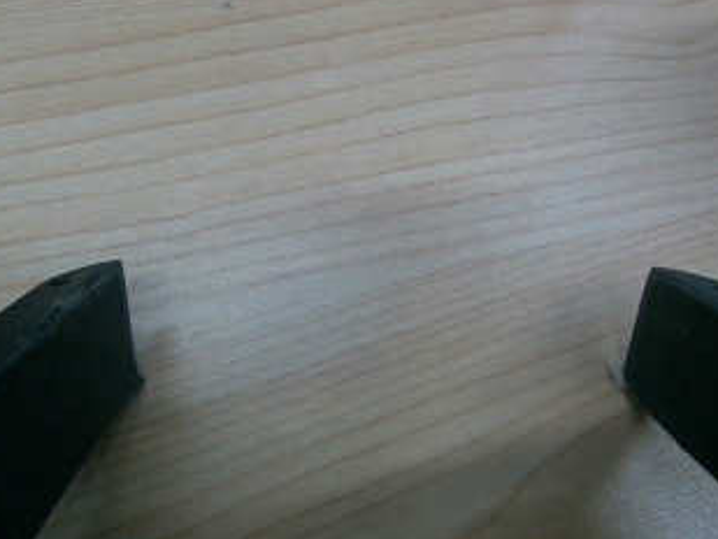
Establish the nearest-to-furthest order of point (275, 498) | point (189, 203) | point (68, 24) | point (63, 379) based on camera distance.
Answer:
point (63, 379), point (275, 498), point (189, 203), point (68, 24)

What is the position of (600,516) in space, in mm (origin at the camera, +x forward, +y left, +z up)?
(89, -42, -43)

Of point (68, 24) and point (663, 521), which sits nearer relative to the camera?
point (663, 521)

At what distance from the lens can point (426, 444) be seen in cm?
9.2

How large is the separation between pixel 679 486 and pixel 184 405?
0.295ft

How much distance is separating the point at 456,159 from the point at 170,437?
0.085 m

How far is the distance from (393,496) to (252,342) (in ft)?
0.125

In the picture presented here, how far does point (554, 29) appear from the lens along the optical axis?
139 millimetres

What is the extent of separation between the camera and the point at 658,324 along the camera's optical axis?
81 millimetres

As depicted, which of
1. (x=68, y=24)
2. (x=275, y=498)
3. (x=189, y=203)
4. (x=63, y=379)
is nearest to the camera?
(x=63, y=379)

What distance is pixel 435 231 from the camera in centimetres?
11.0

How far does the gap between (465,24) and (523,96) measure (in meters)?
0.028

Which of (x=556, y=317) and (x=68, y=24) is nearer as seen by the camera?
(x=556, y=317)

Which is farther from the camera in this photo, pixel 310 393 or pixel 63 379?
pixel 310 393

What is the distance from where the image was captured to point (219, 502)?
0.085m

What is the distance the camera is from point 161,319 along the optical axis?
0.322 feet

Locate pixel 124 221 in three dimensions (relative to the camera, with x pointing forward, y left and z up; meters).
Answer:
(0.106, 0.051, 0.010)

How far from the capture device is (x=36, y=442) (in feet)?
0.193

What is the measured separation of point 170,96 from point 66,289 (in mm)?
69

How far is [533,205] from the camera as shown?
4.52 inches

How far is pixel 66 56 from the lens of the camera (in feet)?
0.410

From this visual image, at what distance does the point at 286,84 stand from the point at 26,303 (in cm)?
8.3

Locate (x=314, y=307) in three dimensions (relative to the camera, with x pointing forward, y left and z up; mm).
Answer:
(101, 9, -8)
